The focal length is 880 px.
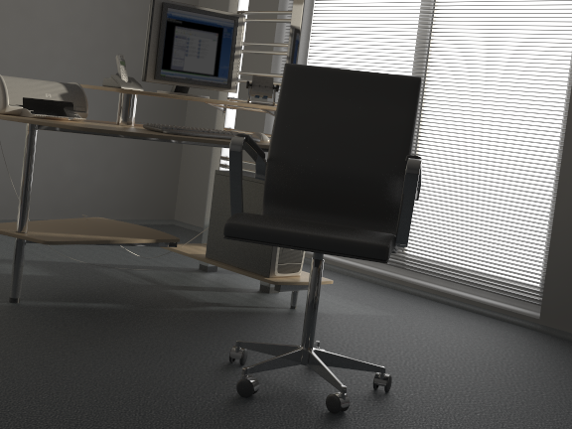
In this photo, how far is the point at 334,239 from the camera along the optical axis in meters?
2.53

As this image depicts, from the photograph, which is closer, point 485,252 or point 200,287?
point 200,287

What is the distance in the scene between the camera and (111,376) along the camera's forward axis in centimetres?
273

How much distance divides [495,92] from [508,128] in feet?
0.68

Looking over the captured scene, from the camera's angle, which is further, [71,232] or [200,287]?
[200,287]

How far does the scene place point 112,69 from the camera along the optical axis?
5583 millimetres

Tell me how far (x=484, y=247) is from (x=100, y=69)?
2.62 meters

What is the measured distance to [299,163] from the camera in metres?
3.02

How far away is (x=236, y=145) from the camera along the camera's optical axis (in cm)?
271

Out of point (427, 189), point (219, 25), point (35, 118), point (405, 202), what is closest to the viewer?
point (405, 202)

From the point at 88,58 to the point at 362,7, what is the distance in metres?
1.74

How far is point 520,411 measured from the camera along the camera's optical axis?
2.94m

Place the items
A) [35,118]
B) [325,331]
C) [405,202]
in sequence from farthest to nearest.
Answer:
[325,331]
[35,118]
[405,202]

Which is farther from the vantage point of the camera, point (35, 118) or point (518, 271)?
point (518, 271)

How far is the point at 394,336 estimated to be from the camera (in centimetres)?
373

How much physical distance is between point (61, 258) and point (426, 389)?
2.17m

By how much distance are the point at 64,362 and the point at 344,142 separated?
1.17 metres

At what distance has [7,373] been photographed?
2.63m

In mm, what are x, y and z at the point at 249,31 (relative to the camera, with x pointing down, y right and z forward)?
(-1180, -233, 5610)

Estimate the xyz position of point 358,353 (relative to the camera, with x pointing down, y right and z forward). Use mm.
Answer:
(521, 274, 3390)

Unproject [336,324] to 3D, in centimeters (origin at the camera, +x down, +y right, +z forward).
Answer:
(46, 21, 380)

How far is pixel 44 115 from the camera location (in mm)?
3443

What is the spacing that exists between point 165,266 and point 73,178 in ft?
4.22
